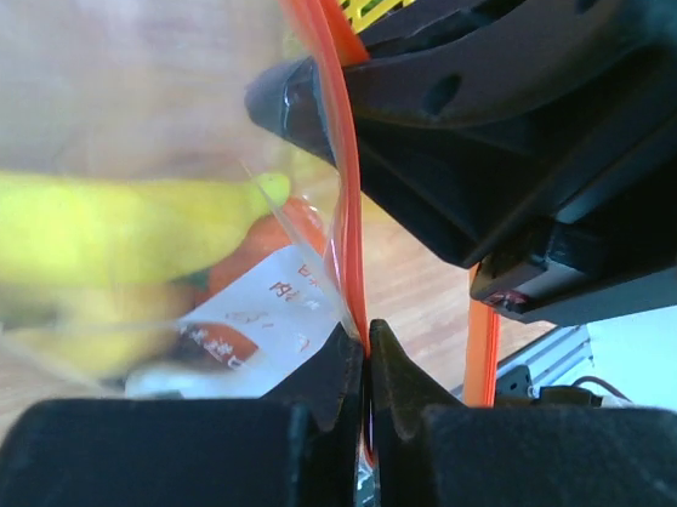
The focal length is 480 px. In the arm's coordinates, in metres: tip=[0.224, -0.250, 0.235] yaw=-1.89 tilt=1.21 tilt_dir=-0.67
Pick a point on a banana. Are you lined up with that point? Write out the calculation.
Banana: pixel (43, 229)
Going straight down, the gripper lands at: (365, 326)
Gap right in the image ≈ -0.063 m
Gap up in the image ≈ 0.061 m
Image right, in the arm's axes = (cos(yaw), sin(yaw)) = (cos(-1.89), sin(-1.89)) = (-0.314, -0.949)
Image up, in the arm's axes = (-sin(yaw), cos(yaw)) = (0.949, -0.314)
Move = gap right · image right + gap up · image up = -0.063 · (-0.314, -0.949) + 0.061 · (0.949, -0.314) = (0.078, 0.041) m
Target = tip + move = (0.224, -0.250) + (0.078, 0.041) = (0.302, -0.209) m
Distance to move = √(0.078² + 0.041²) = 0.088 m
Lined up (within 0.02 m)? 0.088 ≥ 0.02, so no
